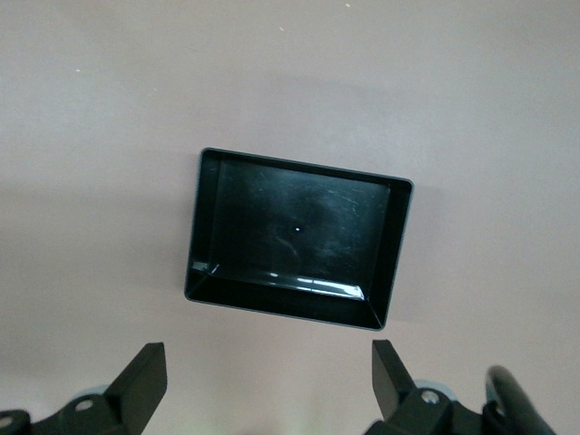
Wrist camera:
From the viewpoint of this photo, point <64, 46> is 60.1 cm away.
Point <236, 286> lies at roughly 62.2 cm from the camera.
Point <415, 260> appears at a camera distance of 62.7 cm.
